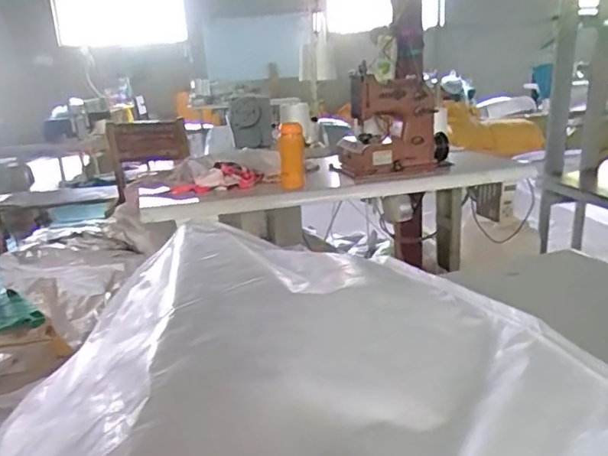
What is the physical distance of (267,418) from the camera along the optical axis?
17.14 inches

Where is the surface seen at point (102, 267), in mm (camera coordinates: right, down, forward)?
(-672, 131, 1793)

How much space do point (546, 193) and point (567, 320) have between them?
1.152m

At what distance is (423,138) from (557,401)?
1.226 metres

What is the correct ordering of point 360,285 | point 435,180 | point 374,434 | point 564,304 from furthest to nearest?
point 435,180 → point 564,304 → point 360,285 → point 374,434

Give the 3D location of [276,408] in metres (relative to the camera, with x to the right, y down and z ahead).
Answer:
(-0.023, 0.149, 0.442)

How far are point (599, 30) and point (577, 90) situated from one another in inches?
8.02

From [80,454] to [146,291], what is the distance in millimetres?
282

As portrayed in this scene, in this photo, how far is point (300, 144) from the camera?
1.408 metres

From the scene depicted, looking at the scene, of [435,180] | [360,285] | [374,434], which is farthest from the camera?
[435,180]

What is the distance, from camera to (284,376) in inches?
18.42

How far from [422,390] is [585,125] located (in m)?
1.857

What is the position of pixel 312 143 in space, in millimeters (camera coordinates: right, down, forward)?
(31, -314, 1995)

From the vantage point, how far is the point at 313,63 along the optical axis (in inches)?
78.82

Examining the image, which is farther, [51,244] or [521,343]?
[51,244]

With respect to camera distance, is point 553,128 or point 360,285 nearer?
point 360,285

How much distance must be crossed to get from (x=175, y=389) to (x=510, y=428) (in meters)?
0.267

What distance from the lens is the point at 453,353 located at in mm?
494

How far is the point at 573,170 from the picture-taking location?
193.7 cm

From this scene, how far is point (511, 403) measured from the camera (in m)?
0.406

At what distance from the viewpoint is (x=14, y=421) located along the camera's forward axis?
0.745 m

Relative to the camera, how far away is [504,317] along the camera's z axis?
0.511m

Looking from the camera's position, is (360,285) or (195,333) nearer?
(195,333)
